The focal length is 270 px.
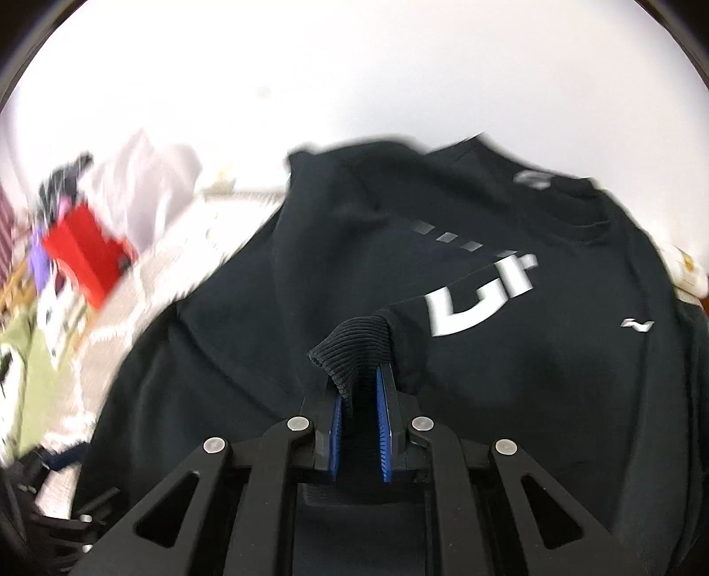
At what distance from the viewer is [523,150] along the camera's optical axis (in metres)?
0.271

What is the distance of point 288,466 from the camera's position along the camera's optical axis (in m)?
0.060

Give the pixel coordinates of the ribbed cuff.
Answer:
(350,346)

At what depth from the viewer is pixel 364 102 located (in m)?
0.282

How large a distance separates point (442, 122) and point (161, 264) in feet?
1.391

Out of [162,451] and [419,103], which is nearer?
[162,451]

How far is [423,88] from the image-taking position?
0.829 ft

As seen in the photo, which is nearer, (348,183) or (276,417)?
(276,417)

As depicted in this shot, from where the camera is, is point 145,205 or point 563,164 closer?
point 563,164

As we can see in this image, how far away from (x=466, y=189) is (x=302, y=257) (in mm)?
180

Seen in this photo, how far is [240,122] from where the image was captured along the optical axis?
32.0 centimetres

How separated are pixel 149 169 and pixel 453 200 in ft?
1.499

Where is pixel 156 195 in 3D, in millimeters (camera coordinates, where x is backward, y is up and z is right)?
(-348, 182, -343)

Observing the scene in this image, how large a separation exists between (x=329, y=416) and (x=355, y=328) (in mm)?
47

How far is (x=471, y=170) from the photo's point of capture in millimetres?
246

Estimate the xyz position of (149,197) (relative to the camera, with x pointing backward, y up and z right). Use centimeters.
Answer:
(-33.9, 17.6, -35.1)

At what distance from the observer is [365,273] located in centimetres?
22.0

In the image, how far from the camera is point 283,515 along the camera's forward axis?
0.147 ft
